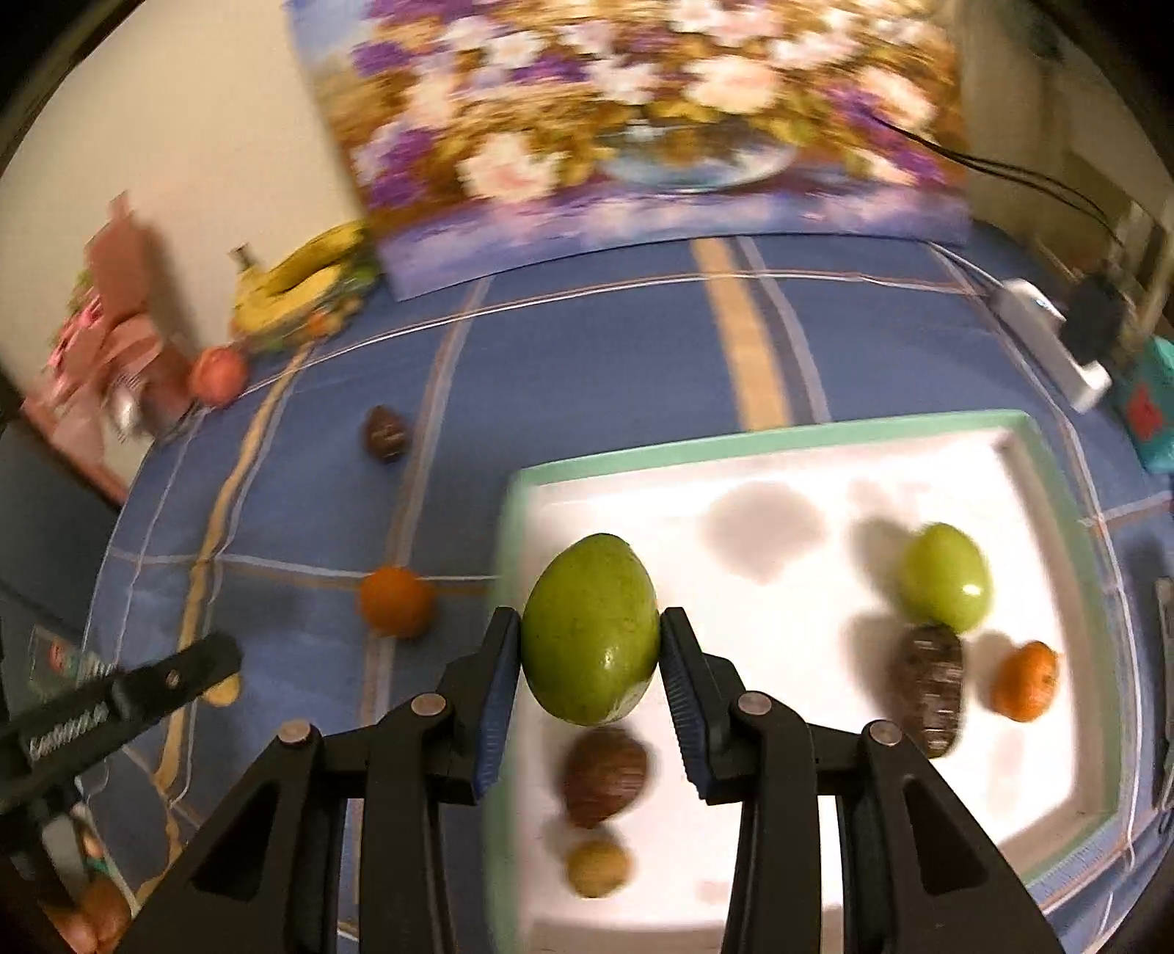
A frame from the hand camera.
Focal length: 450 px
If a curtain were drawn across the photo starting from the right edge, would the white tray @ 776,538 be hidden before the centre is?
yes
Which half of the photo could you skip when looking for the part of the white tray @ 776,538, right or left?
left
